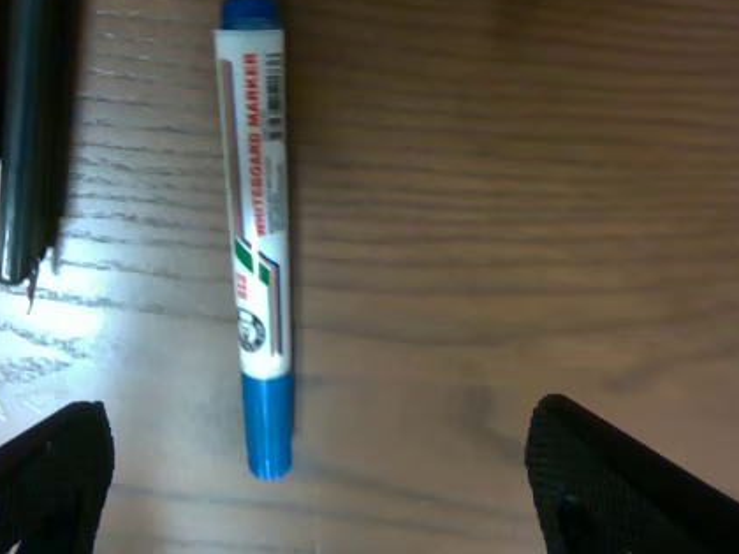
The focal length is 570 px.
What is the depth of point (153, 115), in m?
0.146
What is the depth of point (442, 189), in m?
0.163
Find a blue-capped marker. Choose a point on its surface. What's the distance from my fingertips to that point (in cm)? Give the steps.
Where the fingertips would meet: pixel (315, 444), depth ≈ 9.5 cm
Blue-capped marker: pixel (248, 36), depth ≈ 12.7 cm
Ahead = object depth - fingertip depth = 12.7 - 9.5 = 3.2 cm
Right of the fingertips ≈ -1.5 cm
Down from the fingertips ≈ -7.9 cm
Distance = √(ahead² + right² + down²) = √(3.2² + (-1.5)² + (-7.9)²) = 8.7 cm
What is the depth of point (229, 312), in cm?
16.9
